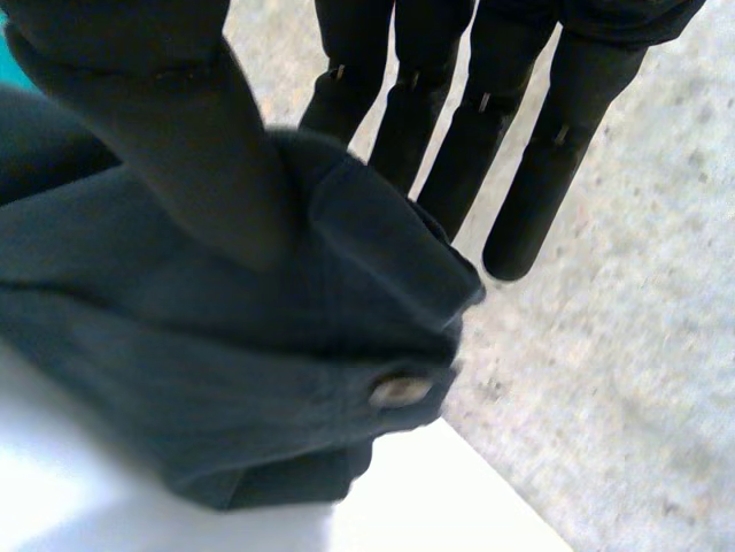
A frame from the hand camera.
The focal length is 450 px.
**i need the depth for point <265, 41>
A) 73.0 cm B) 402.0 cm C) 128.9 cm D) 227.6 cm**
A

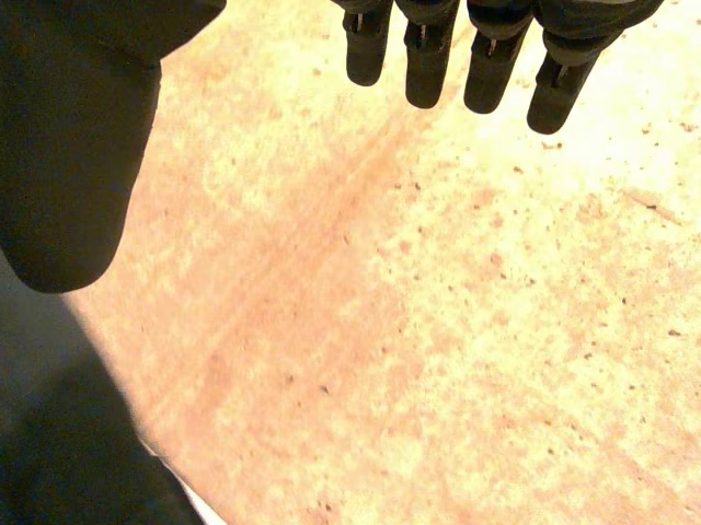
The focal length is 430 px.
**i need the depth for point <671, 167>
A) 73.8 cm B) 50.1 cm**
B

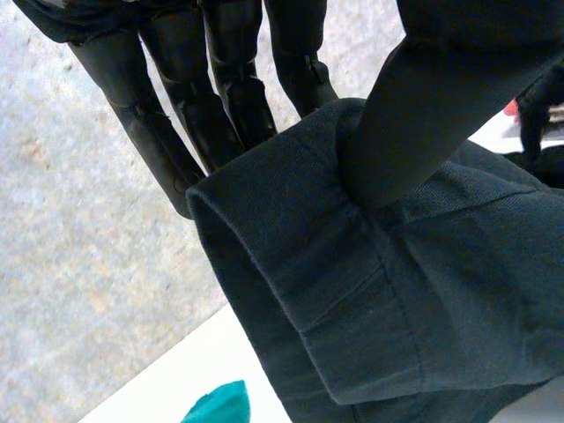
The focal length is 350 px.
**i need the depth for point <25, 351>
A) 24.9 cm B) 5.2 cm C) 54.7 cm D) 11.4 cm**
C

